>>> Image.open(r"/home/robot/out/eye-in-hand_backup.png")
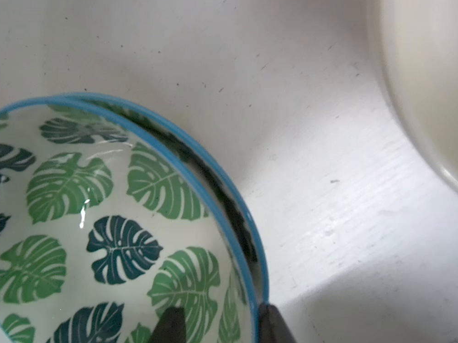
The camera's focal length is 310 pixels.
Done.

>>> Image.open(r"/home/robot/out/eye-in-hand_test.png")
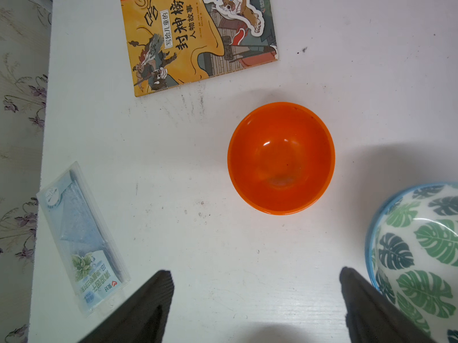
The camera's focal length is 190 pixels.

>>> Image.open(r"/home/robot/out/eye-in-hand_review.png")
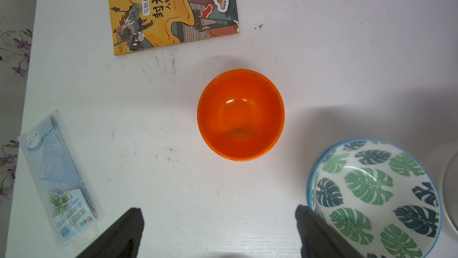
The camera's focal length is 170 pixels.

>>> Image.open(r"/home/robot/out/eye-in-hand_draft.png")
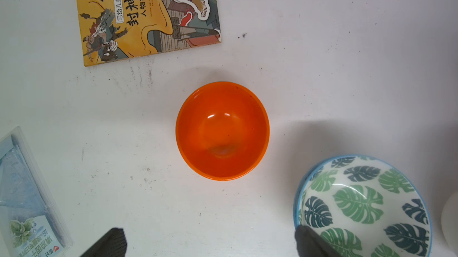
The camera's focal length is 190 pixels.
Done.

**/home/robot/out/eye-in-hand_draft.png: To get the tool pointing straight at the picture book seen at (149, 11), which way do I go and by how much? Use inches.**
3.9 inches to the left / 4.4 inches up

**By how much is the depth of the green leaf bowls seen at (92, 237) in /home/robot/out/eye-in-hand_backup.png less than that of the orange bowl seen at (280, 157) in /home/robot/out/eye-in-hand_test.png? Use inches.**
3.7 inches

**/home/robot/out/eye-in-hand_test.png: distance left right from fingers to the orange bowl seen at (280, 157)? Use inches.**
1.2 inches to the right

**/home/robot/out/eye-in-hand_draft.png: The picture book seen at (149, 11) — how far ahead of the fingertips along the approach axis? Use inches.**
11.6 inches

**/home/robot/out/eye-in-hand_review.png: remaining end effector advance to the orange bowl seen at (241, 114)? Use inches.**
7.0 inches

